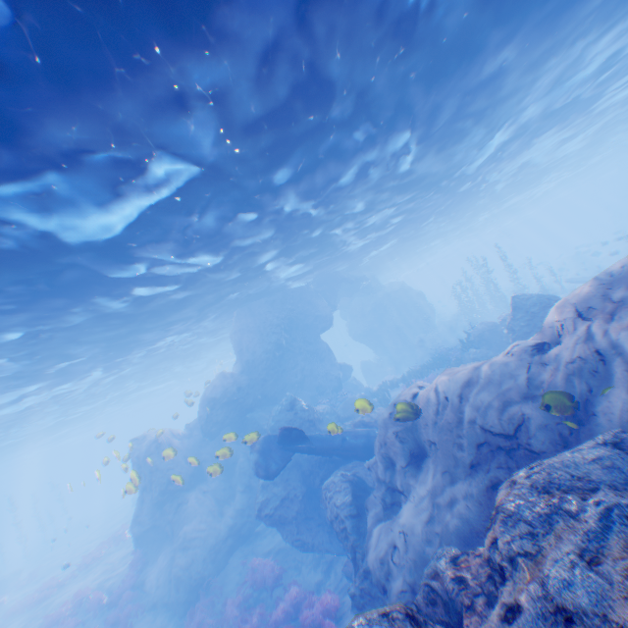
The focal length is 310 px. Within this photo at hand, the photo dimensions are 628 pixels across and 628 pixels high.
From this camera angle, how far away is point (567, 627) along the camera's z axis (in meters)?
2.84

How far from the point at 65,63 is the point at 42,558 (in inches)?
1932

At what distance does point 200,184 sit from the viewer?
31.8 feet

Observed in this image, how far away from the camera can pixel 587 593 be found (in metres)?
2.86

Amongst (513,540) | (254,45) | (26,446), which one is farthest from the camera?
(26,446)

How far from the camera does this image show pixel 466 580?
15.6ft

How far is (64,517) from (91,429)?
20.4 m

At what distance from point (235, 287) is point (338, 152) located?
11493 mm

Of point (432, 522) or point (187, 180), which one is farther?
point (187, 180)

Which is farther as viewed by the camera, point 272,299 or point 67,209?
point 272,299

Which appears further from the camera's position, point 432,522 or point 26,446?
point 26,446

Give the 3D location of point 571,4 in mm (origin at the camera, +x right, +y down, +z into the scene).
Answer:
(8152, -9798, 9938)

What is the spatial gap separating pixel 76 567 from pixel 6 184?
1234 inches

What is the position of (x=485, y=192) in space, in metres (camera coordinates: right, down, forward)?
(15.70, -11.11, 28.80)

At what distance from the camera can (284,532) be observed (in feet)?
47.1

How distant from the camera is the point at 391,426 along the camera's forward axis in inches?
384

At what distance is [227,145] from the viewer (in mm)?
8695

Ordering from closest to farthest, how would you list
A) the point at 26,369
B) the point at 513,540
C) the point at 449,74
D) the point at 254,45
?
the point at 513,540, the point at 254,45, the point at 449,74, the point at 26,369

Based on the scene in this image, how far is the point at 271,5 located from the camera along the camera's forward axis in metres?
5.93

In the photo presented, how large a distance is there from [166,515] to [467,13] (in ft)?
83.7

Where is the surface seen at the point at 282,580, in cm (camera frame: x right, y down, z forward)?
(-146, 1217, 1434)

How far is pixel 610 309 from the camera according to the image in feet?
20.5

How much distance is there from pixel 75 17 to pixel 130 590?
931 inches
